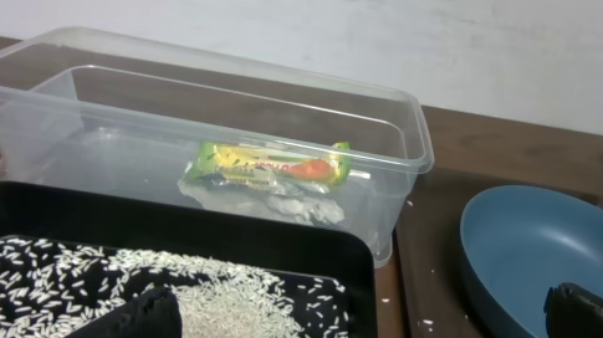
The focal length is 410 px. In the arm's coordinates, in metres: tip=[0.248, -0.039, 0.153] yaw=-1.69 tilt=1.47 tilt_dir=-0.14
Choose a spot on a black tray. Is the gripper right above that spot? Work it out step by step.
Black tray: at (5, 208)
Going straight down, the gripper lands: below the picture
Gap right in the picture ≈ -0.213 m
Gap up in the picture ≈ 0.148 m
Picture right, in the arm's axes = (cos(yaw), sin(yaw)) = (cos(-1.69), sin(-1.69)) = (-0.119, -0.993)
Picture up, in the arm's axes = (-sin(yaw), cos(yaw)) = (0.993, -0.119)
Move = gap right × picture right + gap up × picture up = -0.213 × (-0.119, -0.993) + 0.148 × (0.993, -0.119) = (0.172, 0.194) m
Goal = tip + move = (0.248, -0.039) + (0.172, 0.194) = (0.420, 0.155) m
Length of the move = √(0.172² + 0.194²) = 0.259 m
Lined up (within 0.02 m)? 0.259 ≥ 0.02, so no
